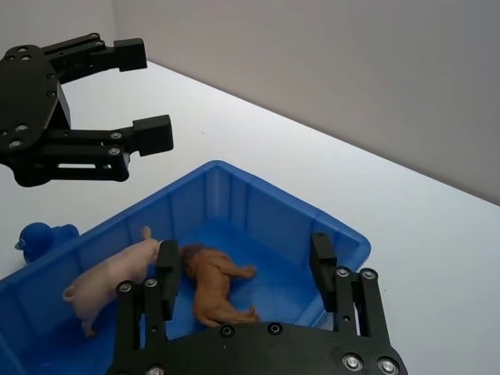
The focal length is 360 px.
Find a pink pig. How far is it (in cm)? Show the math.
Pixel: (93, 288)
Opposite edges: (77, 314), (152, 239)
Size in pixels = √((152 - 77)² + (314 - 239)²) = 106 px
True size ≈ 8.1 cm
Distance from the camera = focal length × true size / size in pixels = 360 × 8.1 / 106 = 27.5 cm
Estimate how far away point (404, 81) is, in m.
0.471
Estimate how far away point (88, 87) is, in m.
0.698
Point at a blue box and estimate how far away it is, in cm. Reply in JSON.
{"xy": [220, 207], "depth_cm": 39.6}
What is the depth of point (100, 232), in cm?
29.0
